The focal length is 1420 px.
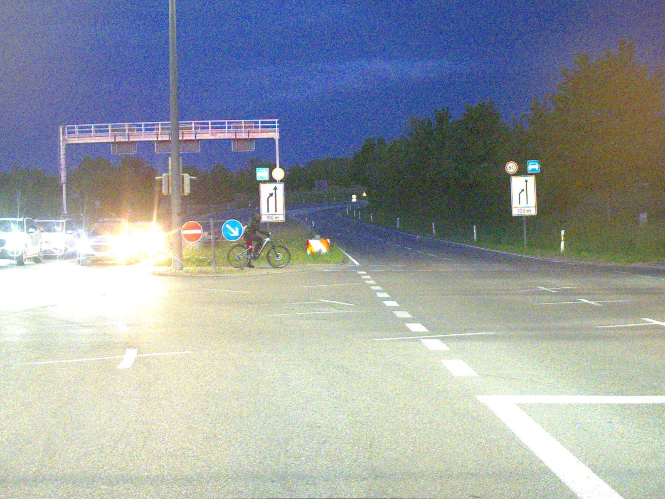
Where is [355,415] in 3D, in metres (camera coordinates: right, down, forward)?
(0.19, 1.31, 11.31)

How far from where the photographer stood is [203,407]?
1173 centimetres

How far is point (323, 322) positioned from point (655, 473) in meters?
13.2

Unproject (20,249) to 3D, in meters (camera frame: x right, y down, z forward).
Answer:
(-10.68, 0.01, 48.64)

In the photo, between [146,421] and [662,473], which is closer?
[662,473]

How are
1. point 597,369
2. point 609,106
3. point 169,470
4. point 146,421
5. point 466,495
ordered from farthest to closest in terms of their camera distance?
1. point 609,106
2. point 597,369
3. point 146,421
4. point 169,470
5. point 466,495

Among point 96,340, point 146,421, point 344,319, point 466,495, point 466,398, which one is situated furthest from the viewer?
point 344,319

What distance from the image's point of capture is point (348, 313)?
24.0 metres

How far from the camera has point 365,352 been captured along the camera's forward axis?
16852 mm

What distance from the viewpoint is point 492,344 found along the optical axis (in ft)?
59.2

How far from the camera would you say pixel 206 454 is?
30.8 ft

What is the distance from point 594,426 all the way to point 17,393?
5163 millimetres

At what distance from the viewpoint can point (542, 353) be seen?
16.8 m

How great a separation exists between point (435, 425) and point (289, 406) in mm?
1500

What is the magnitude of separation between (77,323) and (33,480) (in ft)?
43.9

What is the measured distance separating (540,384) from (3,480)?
642 centimetres

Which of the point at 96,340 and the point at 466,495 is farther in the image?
the point at 96,340

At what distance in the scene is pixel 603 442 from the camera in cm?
1006

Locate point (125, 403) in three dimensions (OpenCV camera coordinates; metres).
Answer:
(-1.74, 1.29, 11.93)

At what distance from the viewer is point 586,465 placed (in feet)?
29.6

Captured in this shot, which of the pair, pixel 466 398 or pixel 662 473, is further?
pixel 466 398

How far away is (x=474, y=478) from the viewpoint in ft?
28.1

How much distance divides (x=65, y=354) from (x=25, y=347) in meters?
1.27
